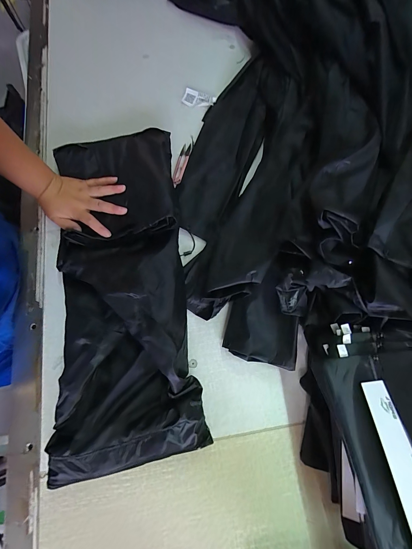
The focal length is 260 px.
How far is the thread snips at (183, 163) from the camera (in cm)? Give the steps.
Edge pixels: (191, 141), (174, 187)
True size ≈ 10.2 cm
Size in pixels = √((191 - 174)² + (187 - 141)²) = 49 px
Depth = focal length · true size / size in pixels = 260 · 10.2 / 49 = 54.1 cm
